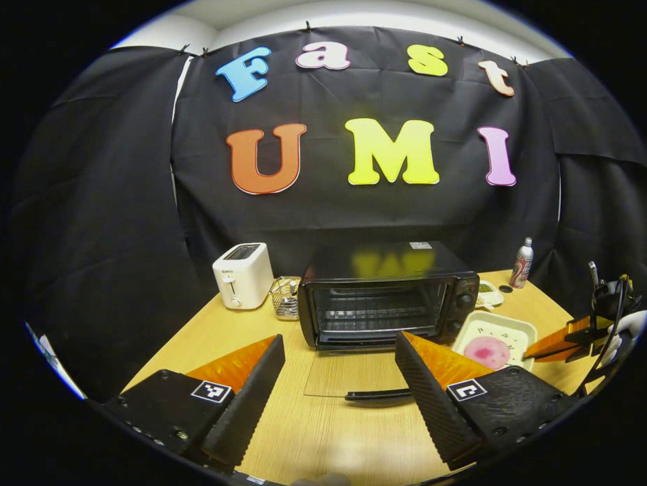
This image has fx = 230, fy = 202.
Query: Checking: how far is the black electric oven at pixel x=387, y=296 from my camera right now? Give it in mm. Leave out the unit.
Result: 523
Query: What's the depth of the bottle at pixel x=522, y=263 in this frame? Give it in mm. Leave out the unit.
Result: 464
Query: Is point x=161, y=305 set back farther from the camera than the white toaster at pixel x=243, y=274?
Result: Yes
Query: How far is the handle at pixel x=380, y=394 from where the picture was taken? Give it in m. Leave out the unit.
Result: 0.271
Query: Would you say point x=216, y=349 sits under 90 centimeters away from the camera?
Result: Yes
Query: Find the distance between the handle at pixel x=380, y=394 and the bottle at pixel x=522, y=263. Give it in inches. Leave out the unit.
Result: 23.1
